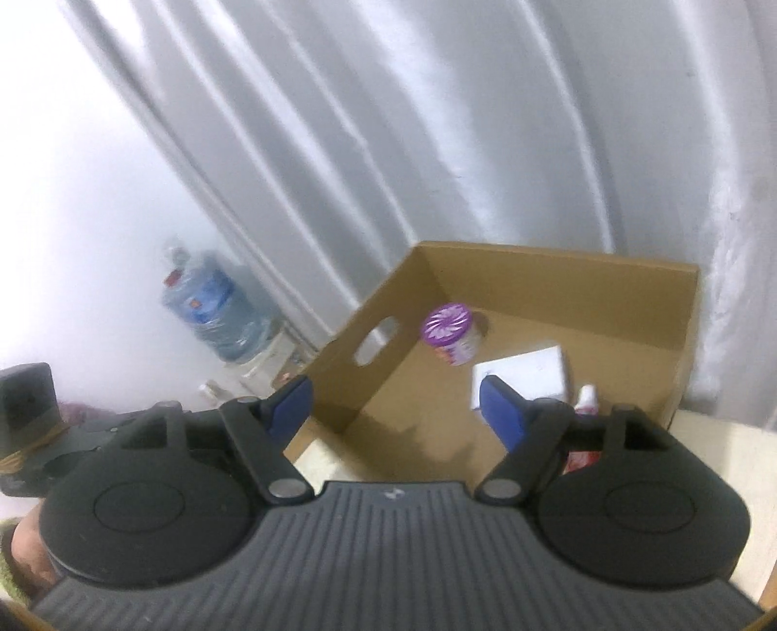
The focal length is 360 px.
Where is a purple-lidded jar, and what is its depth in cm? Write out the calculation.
Position in the image: (449, 329)
Endpoints: (432, 311), (476, 352)
Apparent size = sqrt((476 - 432)**2 + (352 - 311)**2) = 60 px
True size ~ 8.2 cm
Depth = focal length * true size / apparent size = 360 * 8.2 / 60 = 49.2 cm
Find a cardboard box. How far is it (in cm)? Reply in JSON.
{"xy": [621, 318], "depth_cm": 34.1}
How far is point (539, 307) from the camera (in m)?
0.433
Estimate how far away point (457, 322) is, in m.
0.466
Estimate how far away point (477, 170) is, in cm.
45.5
